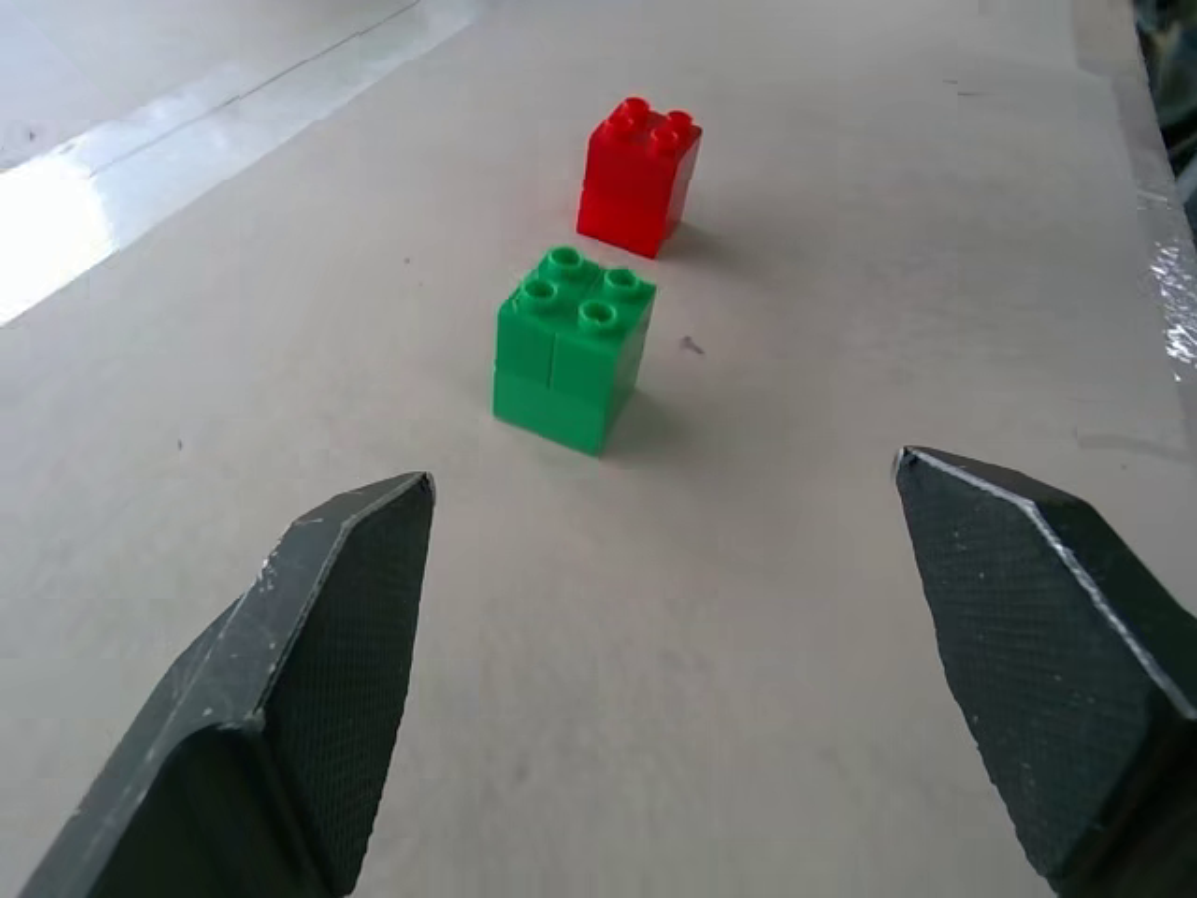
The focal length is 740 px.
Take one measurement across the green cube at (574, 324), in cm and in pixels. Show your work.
Real size: about 4.7 cm
Edge pixels: (533, 432), (598, 266)
Size in the image = sqrt((598 - 533)^2 + (432 - 266)^2) = 178 px
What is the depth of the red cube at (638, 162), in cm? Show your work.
Real size: about 4.6 cm
Edge pixels: (617, 246), (652, 108)
Size in the image = sqrt((652 - 617)^2 + (246 - 108)^2) = 142 px
Depth = focal length * real size / size in the image = 740 * 4.6 / 142 = 24.0 cm
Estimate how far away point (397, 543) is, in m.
0.087
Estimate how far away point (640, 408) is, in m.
0.211
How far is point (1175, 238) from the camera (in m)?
0.315
